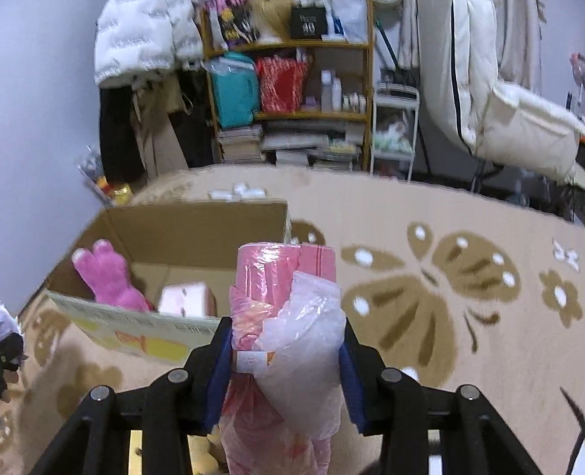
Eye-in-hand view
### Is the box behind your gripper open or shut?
Open at the top

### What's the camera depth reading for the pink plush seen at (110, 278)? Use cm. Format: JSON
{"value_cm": 24.5}

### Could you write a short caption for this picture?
A black gripper holds a pink item in clear plastic wrapping over a beige surface with brown flower shapes.

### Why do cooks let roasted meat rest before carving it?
Resting helps the meat hold on to its juices, so less runs out when it's sliced.

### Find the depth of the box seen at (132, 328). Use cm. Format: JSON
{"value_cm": 19.7}

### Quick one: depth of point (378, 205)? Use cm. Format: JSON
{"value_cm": 47.6}

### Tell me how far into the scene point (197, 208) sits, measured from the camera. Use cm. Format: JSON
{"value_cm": 28.6}

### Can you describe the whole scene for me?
My black gripper is around a pink item in crinkled clear plastic, above a beige surface with a brown floral pattern. Behind it is an open box with a bright pink plush-looking item inside. Further back are shelves holding bags, bottles and stacks of paper, with a puffy white garment hanging to the left.

